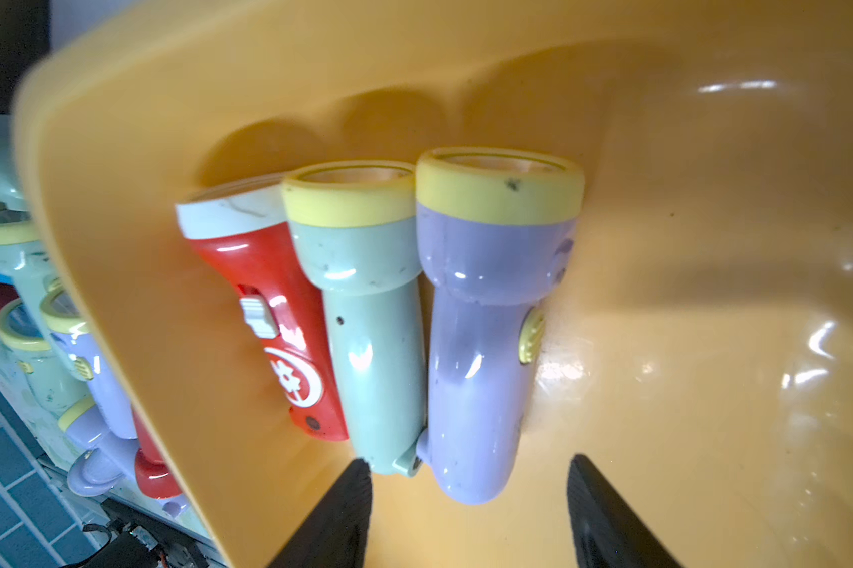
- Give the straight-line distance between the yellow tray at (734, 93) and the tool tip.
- 11.9 cm.
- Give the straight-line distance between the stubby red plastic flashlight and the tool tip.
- 10.3 cm.
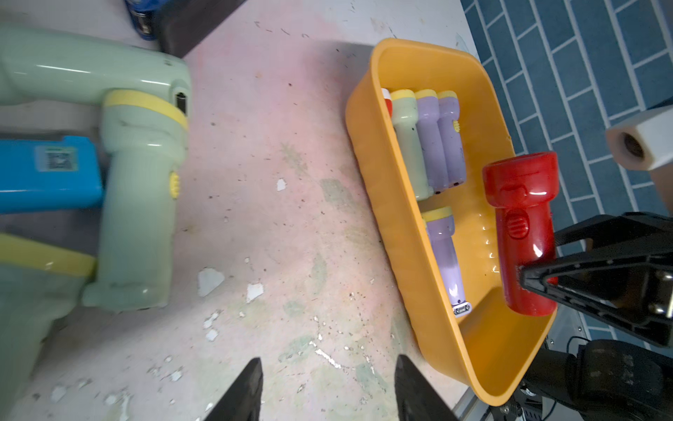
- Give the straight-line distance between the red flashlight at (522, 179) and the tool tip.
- 19.2 cm.
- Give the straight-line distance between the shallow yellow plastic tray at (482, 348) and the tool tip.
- 28.9 cm.
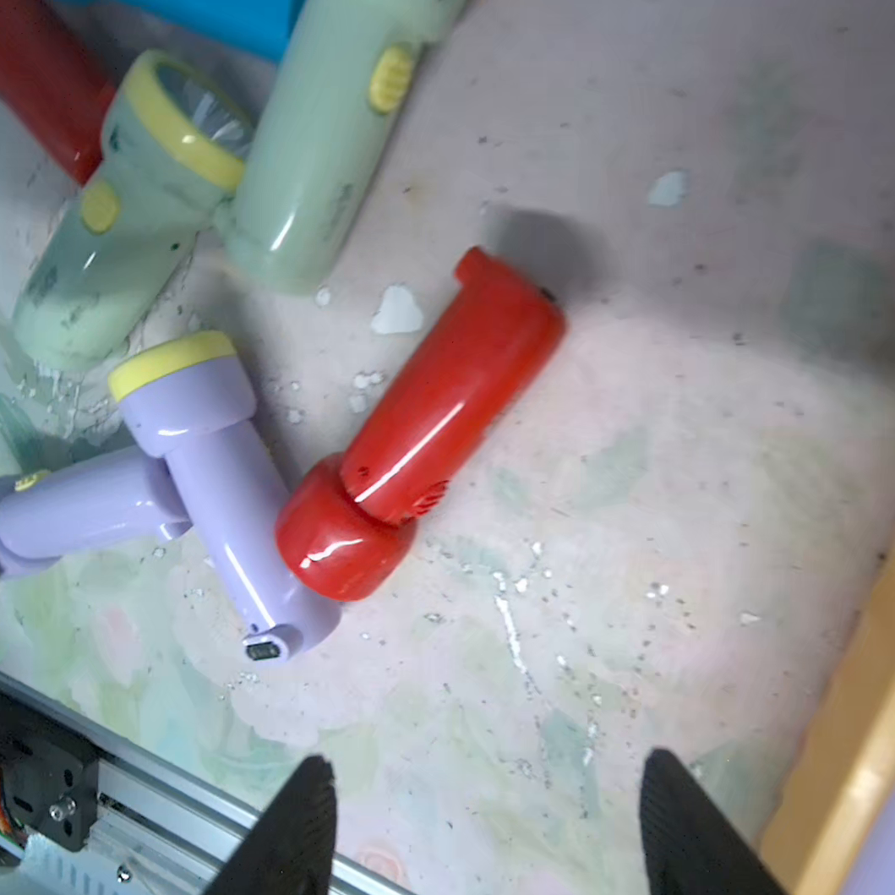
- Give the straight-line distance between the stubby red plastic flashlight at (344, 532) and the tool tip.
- 11.0 cm.
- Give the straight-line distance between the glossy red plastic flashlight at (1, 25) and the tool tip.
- 27.3 cm.
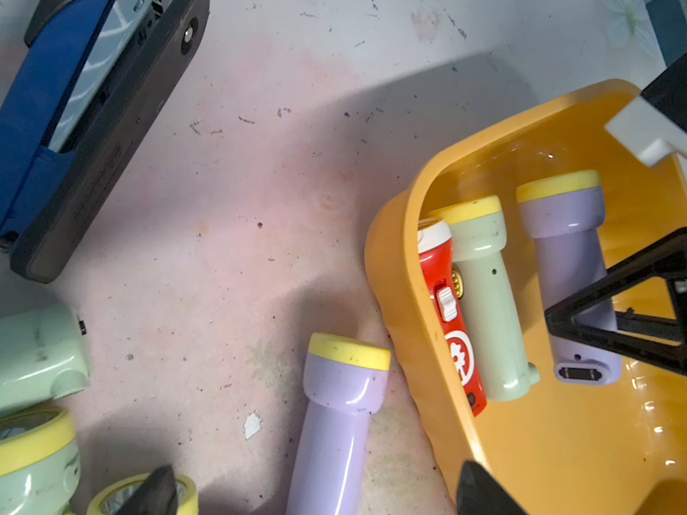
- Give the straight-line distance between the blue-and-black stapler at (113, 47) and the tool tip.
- 19.3 cm.
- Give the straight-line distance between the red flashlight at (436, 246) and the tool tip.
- 14.9 cm.
